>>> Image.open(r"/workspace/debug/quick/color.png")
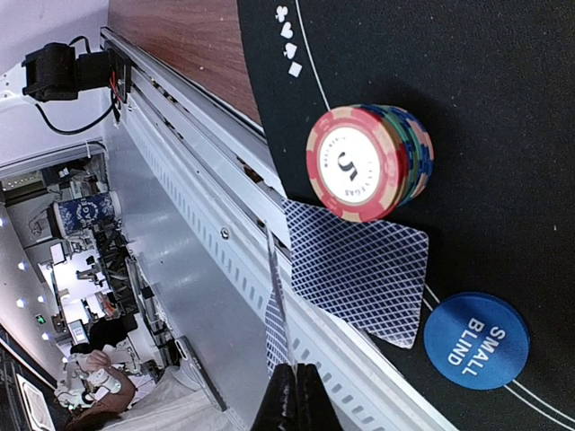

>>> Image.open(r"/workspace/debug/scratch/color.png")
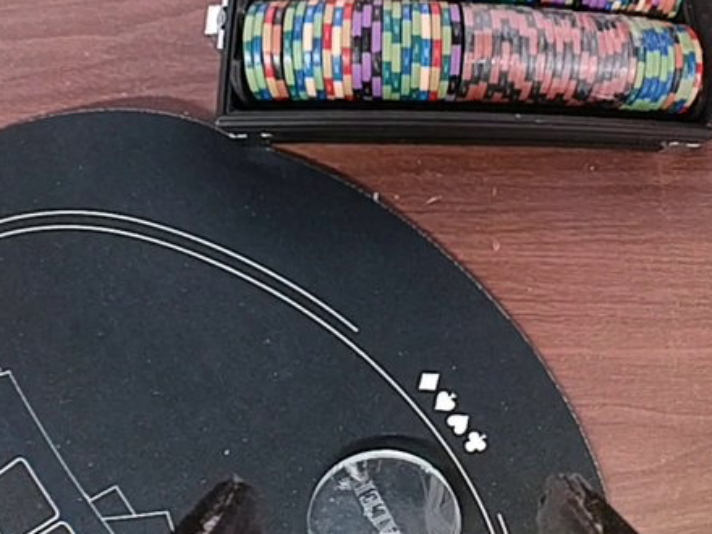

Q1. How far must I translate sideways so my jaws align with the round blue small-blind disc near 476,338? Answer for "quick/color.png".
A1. right by 7.2 cm

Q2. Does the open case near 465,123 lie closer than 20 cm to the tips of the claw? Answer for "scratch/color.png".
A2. yes

